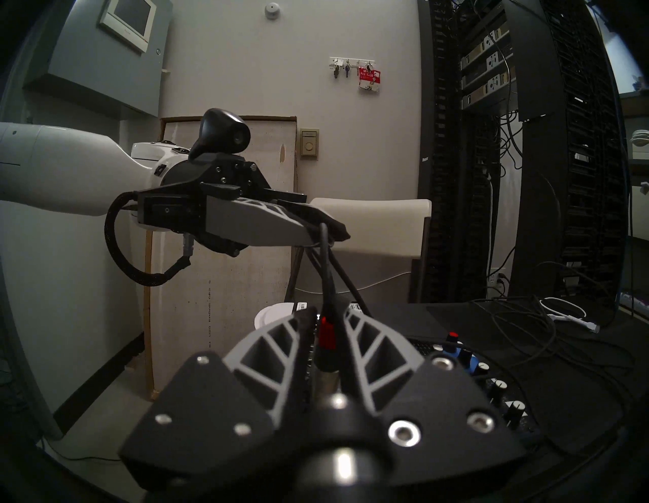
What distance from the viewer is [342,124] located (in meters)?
1.115

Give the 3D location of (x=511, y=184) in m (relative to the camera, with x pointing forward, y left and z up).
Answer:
(1.147, -0.981, 0.318)

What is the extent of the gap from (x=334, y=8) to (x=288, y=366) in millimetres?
1511

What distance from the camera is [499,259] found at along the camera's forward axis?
3.997 ft

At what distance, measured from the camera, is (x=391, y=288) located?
125.4 centimetres

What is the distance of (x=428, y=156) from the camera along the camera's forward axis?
105.2 centimetres

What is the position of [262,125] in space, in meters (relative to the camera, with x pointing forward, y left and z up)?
(1.028, 0.252, 0.519)

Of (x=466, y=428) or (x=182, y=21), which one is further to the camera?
(x=182, y=21)

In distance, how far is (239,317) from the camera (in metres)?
0.989

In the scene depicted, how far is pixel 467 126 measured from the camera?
98.8cm

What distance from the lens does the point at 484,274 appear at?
43.92 inches

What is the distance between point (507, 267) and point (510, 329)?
118.7 centimetres

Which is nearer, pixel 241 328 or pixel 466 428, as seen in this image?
pixel 466 428

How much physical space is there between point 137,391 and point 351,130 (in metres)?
1.550

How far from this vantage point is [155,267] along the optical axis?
3.234ft

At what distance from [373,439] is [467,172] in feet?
4.013

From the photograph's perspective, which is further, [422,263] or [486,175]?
[486,175]

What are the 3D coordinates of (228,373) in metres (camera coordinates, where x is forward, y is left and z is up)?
(0.071, 0.028, -0.039)

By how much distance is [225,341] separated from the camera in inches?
38.63

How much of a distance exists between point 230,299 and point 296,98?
93.6cm

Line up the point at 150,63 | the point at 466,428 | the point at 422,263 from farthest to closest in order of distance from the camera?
the point at 150,63, the point at 422,263, the point at 466,428

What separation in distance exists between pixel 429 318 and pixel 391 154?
3.160 feet

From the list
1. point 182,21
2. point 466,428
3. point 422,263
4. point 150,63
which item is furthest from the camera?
point 182,21
